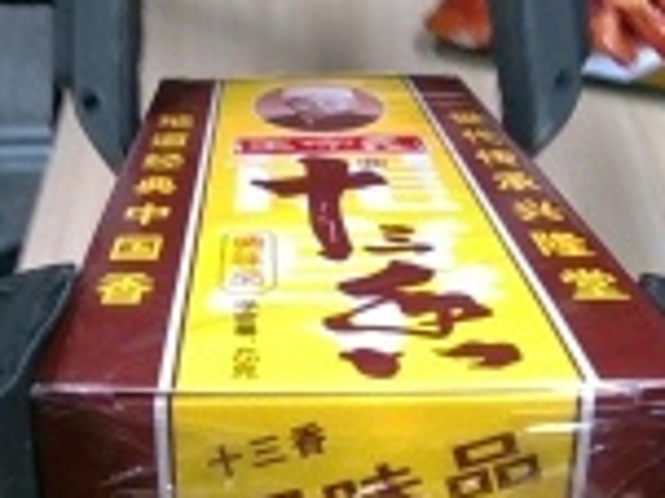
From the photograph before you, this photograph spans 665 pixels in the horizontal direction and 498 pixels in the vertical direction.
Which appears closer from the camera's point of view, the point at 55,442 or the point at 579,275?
the point at 55,442

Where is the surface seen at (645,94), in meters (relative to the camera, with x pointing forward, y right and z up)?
(0.321, 0.101, 0.050)

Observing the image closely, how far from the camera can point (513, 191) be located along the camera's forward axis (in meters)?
0.13

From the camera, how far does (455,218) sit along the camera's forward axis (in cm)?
11.8

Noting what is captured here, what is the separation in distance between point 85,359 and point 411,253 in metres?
0.04

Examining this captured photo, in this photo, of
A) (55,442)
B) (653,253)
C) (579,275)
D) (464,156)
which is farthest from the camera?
(653,253)

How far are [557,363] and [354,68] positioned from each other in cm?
26.5

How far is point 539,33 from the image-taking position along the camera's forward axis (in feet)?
0.53

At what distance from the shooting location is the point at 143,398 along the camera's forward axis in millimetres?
77

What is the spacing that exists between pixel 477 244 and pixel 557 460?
3.1cm

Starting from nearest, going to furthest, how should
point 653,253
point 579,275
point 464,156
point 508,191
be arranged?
point 579,275, point 508,191, point 464,156, point 653,253

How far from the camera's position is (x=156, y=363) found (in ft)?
0.27

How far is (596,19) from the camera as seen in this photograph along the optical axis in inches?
13.23

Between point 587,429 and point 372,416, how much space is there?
0.060ft

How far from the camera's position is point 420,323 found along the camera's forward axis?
89 mm

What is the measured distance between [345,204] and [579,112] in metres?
0.21

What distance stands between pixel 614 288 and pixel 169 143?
0.09 m

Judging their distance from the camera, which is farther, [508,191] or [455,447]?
[508,191]

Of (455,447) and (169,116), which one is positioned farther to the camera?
(169,116)

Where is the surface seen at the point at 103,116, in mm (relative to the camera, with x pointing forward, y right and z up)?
(159, -39, 22)

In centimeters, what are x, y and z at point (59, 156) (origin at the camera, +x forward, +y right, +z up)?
(30.6, -8.9, 3.0)

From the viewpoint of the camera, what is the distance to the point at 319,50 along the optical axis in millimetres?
345

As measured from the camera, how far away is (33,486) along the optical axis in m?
0.08
